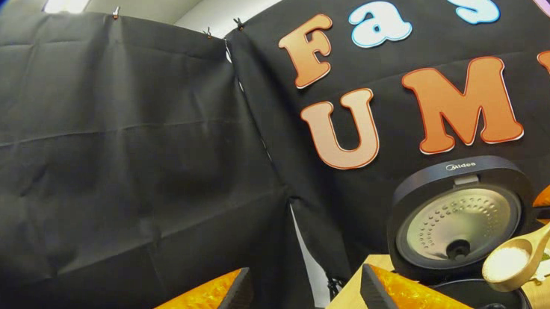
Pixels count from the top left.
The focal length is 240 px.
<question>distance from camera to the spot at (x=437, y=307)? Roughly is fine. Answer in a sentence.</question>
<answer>Relative to the camera, the spot at (x=437, y=307) sits at a depth of 67 mm.</answer>
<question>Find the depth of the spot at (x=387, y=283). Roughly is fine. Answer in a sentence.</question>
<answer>The spot at (x=387, y=283) appears at a camera distance of 102 mm.</answer>
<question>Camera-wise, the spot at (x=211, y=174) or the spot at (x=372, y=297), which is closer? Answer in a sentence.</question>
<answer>Between the spot at (x=211, y=174) and the spot at (x=372, y=297), the one more in the foreground is the spot at (x=372, y=297).</answer>
